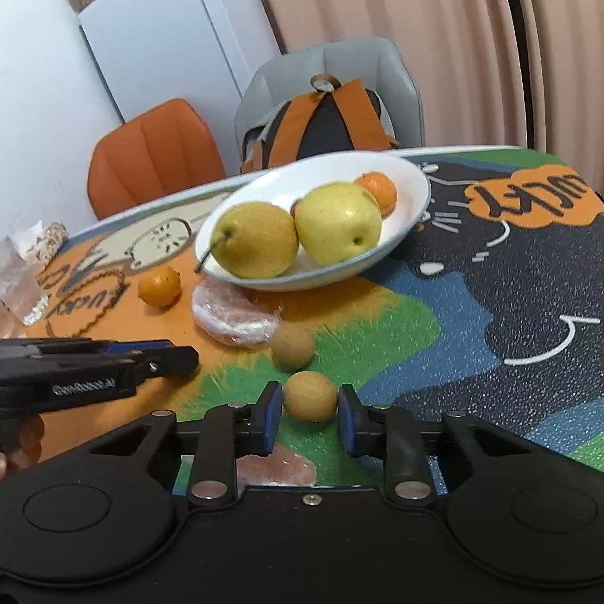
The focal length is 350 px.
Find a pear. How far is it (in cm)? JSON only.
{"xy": [254, 242], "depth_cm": 22.1}
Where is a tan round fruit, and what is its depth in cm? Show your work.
Position in the image: (311, 397)
Edges: (309, 421), (310, 371)
Span in the image = sqrt((310 - 309)^2 + (421 - 371)^2) = 50 px
Actual span: about 2.1 cm
Distance from the camera = focal length * actual span / span in the image = 350 * 2.1 / 50 = 14.7 cm
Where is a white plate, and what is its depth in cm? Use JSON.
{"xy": [287, 183], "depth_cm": 35.9}
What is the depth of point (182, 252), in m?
0.382
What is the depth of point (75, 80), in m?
0.821
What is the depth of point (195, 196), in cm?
51.6
